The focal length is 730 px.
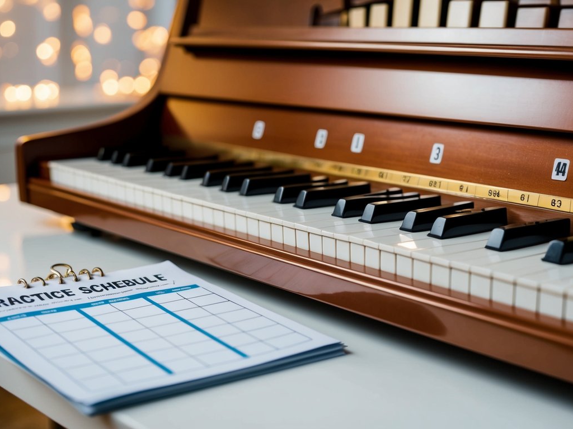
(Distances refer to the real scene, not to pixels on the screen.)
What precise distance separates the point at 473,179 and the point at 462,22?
0.30 m

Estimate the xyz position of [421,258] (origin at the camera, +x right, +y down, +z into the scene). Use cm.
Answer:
(17, 6, 91)

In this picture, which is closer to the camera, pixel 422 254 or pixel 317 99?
pixel 422 254

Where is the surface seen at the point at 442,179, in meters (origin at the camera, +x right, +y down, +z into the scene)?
(0.28, -0.06, 1.27)

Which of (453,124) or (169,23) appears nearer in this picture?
(453,124)

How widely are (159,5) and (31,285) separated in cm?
315

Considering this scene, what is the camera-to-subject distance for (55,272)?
3.96 ft

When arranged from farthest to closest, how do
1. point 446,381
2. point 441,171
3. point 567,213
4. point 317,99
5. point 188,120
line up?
point 188,120
point 317,99
point 441,171
point 567,213
point 446,381

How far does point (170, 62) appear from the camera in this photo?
193 cm

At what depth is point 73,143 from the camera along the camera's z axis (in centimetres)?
179

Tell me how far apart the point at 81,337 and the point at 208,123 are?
3.12 feet

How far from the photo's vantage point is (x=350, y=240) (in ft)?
3.32

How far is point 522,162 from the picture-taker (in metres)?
1.16

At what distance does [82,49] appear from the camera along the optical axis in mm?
3763

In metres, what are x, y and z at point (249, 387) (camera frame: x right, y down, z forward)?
(-0.04, 0.20, 0.86)

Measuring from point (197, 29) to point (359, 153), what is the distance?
646 millimetres

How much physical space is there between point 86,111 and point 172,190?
2360mm

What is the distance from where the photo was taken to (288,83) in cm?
161

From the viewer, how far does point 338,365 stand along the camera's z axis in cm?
92

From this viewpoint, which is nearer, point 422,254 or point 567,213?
point 422,254

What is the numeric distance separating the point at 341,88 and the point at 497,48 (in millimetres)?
404

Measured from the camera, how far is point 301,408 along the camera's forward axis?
81cm

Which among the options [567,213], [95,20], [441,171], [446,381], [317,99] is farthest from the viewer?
[95,20]
